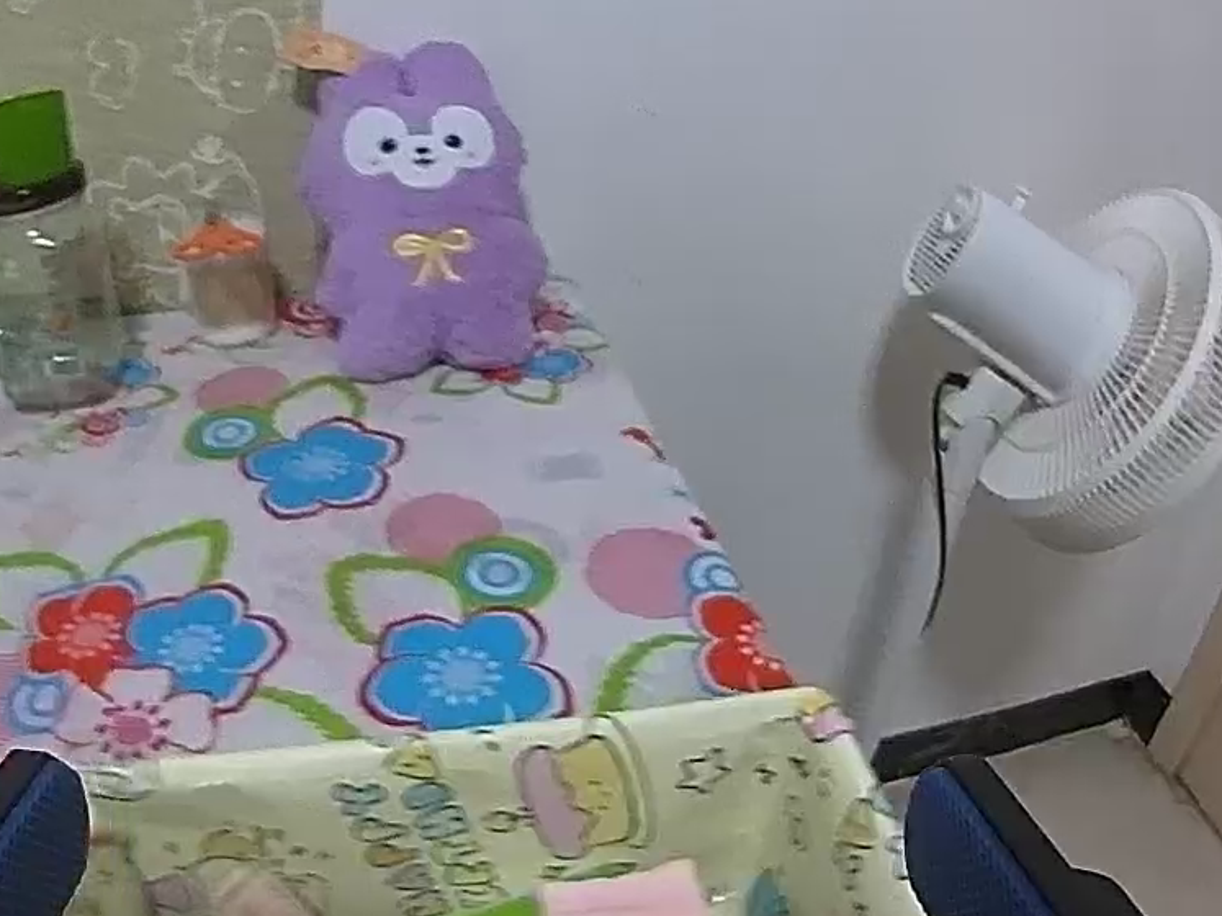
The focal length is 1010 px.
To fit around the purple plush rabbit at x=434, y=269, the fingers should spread 12 cm.
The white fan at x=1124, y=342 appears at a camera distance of 60 cm.
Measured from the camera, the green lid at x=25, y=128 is 49 cm away.
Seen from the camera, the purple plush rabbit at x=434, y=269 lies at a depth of 57 cm.
